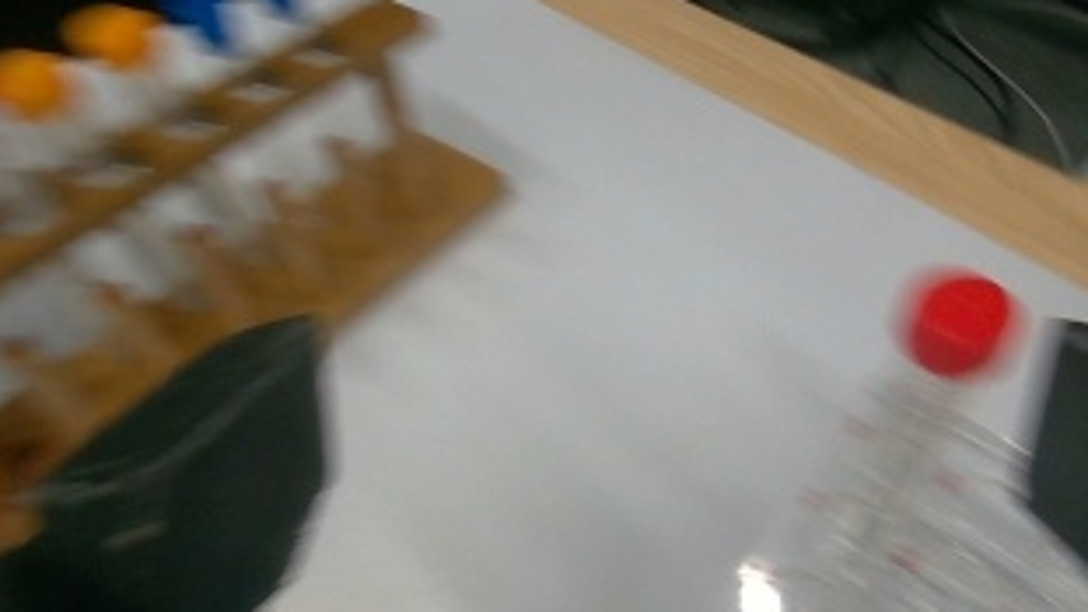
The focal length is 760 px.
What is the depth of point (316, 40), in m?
0.305
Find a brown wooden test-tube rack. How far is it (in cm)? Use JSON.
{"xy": [348, 232], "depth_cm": 33.0}
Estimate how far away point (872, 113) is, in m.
0.438
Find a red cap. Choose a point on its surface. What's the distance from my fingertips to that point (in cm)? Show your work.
Where the fingertips would meet: at (657, 351), depth ≈ 11.2 cm
Red cap: at (960, 316), depth ≈ 14.6 cm
Forward = object depth − fingertip depth = 14.6 − 11.2 = 3.4 cm
Right of the fingertips ≈ 6.1 cm
Down from the fingertips ≈ -0.5 cm
Total distance = √(forward² + right² + down²) = √(3.4² + 6.1² + (-0.5)²) = 7.0 cm
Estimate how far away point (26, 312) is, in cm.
32.4
